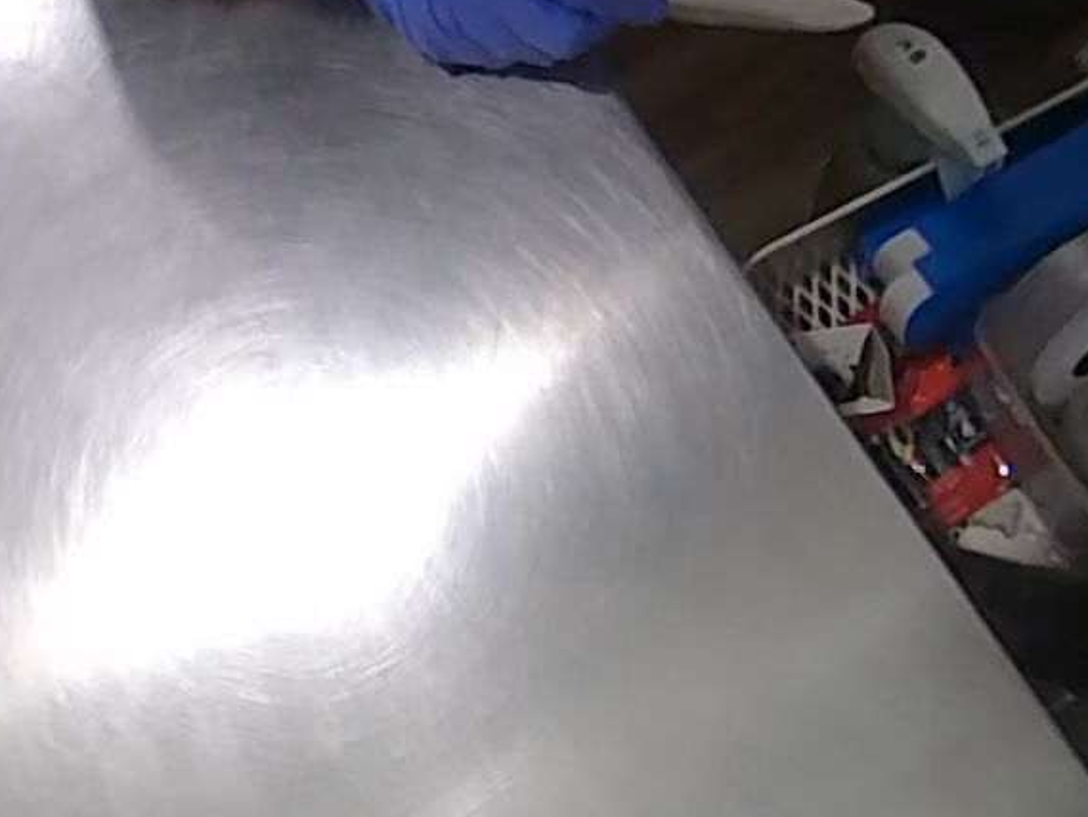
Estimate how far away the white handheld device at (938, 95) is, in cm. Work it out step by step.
Edge pixels: (864, 31), (1002, 158)
Physical size ≈ 8.3 cm
Apparent size = √((1002 − 864)² + (158 − 31)²) = 188 px
Focal length ≈ 1160 px
Depth = focal length × physical size / apparent size = 1160 × 8.3 / 188 = 51.2 cm
